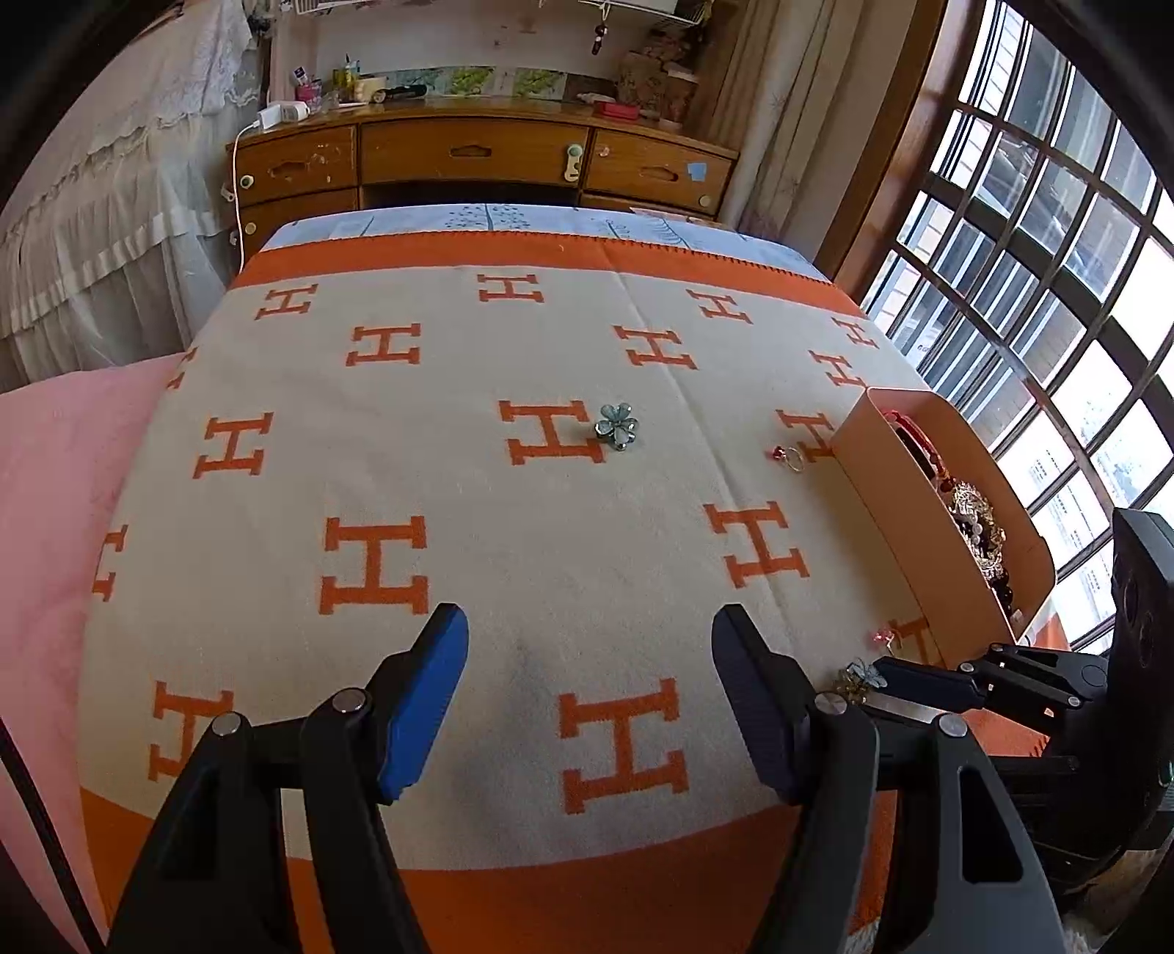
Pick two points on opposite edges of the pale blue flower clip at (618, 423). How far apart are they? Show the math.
Physical size ≈ 2.3 cm
Edge pixels: (609, 445), (627, 404)
Size in pixels = √((627 - 609)² + (445 - 404)²) = 45 px
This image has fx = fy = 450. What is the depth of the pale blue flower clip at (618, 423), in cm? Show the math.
Distance from the camera = focal length · physical size / size in pixels = 450 · 2.3 / 45 = 23.0 cm
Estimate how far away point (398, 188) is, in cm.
77.2
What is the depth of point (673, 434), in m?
0.240
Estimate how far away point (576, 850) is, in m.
0.119
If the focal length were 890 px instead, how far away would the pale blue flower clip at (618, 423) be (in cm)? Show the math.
Distance from the camera = focal length · physical size / size in pixels = 890 · 2.3 / 45 = 45.5 cm
